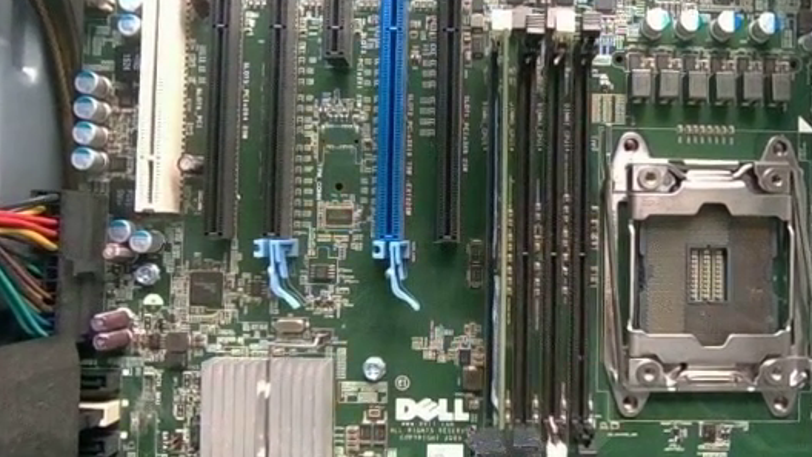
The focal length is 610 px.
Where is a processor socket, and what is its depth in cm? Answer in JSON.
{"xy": [708, 270], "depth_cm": 22.2}
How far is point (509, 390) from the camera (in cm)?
21.9
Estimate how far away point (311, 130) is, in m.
0.223
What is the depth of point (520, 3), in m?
0.227
